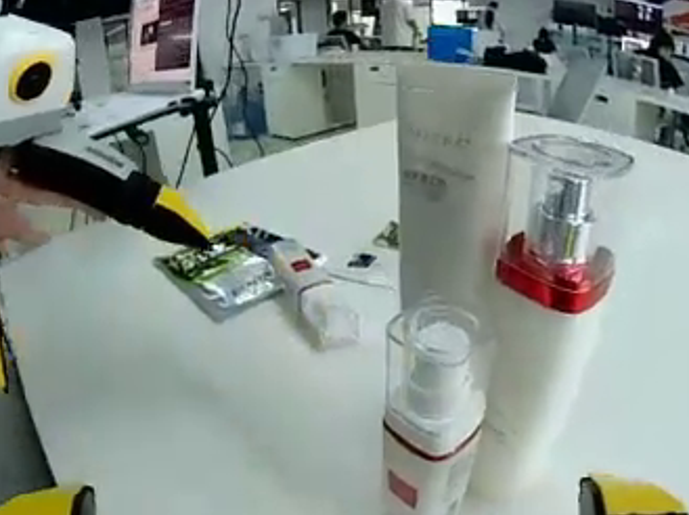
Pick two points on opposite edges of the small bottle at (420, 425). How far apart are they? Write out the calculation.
Physical size ≈ 3.3 cm
Opposite edges: (383, 424), (480, 428)
Size in pixels = √((480 − 383)² + (428 − 424)²) = 97 px
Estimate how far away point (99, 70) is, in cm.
424.4
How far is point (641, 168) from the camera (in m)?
0.640
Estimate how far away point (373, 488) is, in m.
0.214
